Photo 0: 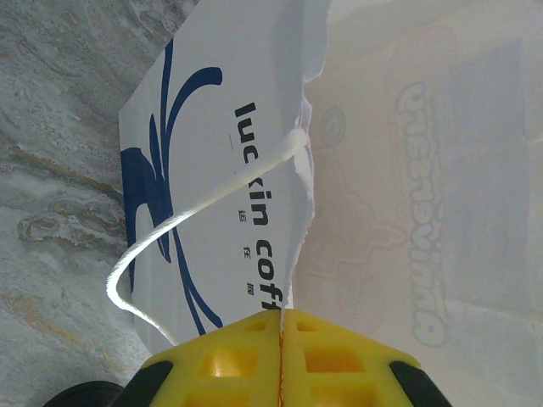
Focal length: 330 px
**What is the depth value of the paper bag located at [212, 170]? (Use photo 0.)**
Approximately 127 mm

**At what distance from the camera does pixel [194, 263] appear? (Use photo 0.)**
Approximately 148 mm

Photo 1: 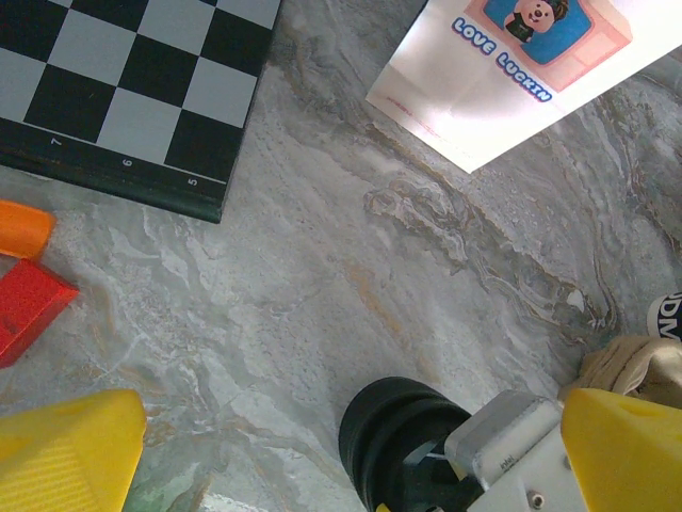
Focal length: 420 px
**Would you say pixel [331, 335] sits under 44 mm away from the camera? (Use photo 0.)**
No

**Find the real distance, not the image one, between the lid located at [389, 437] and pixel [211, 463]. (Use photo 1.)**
Approximately 126 mm

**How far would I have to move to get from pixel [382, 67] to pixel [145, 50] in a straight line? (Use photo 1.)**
Approximately 192 mm

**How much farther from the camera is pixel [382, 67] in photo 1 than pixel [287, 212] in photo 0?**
277 mm

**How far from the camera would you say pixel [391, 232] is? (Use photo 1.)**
Approximately 347 mm

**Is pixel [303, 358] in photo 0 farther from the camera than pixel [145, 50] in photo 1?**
No

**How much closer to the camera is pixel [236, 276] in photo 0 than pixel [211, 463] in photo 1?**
166 mm

